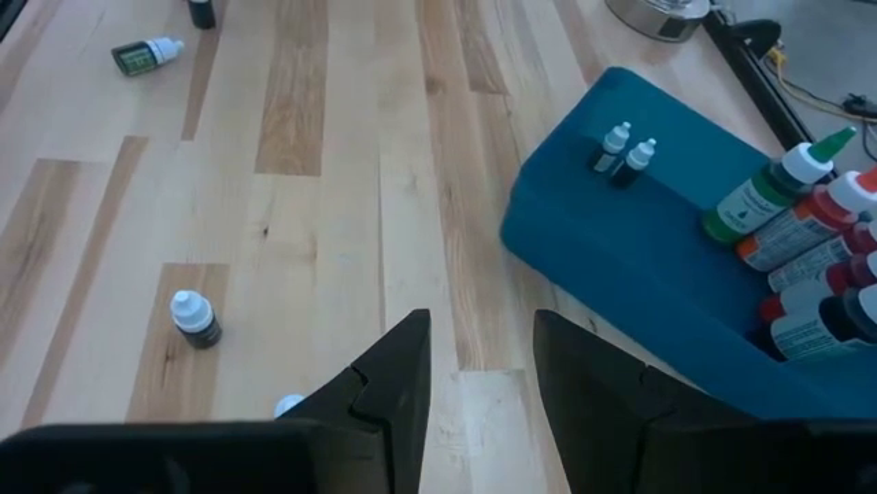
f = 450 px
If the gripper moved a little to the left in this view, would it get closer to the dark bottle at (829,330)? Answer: No.
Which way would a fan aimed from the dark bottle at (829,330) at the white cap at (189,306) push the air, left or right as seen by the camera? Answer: Left.
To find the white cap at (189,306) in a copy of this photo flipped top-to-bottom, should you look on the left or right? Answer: Left.
